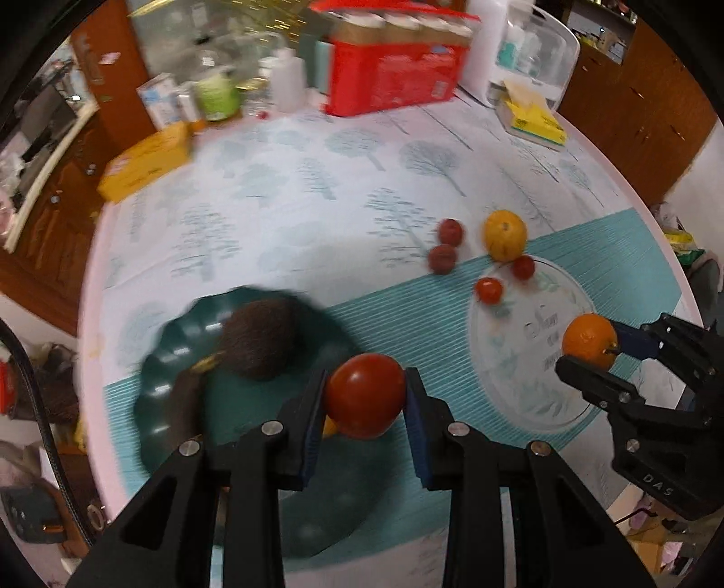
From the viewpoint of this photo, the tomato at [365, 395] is 9.8 centimeters away.
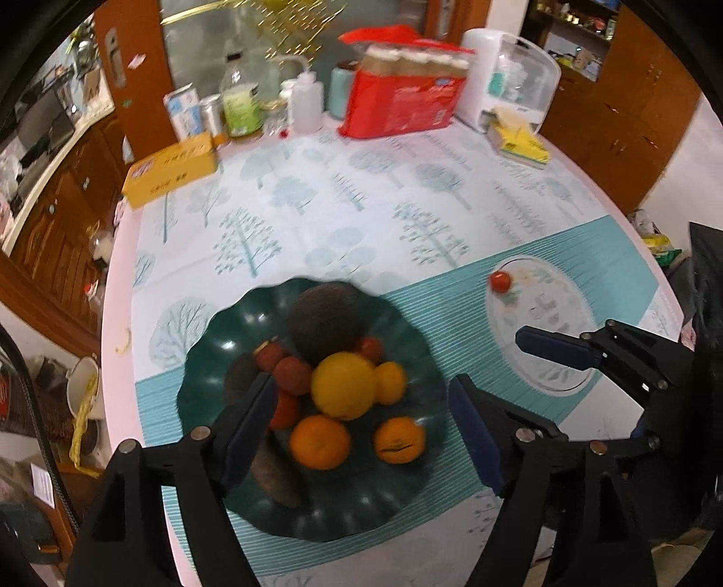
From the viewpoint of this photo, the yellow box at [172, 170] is 34.9 centimeters away.
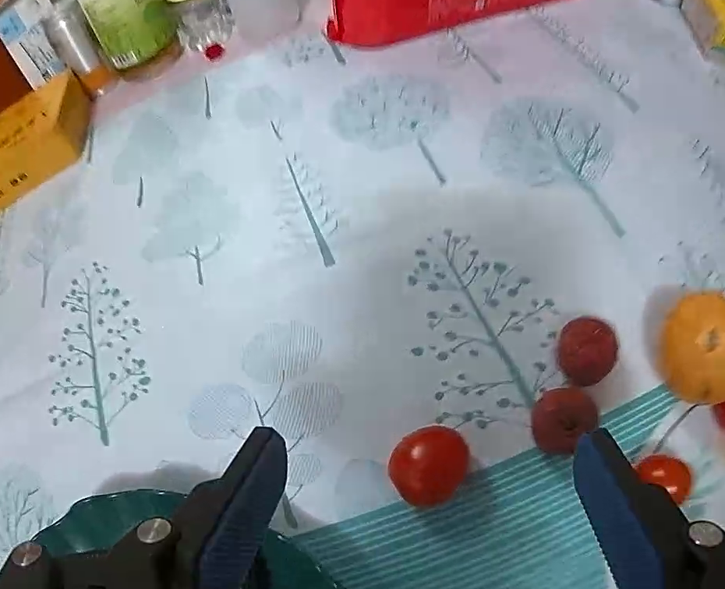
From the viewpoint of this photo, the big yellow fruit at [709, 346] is 16.7 centimeters away.
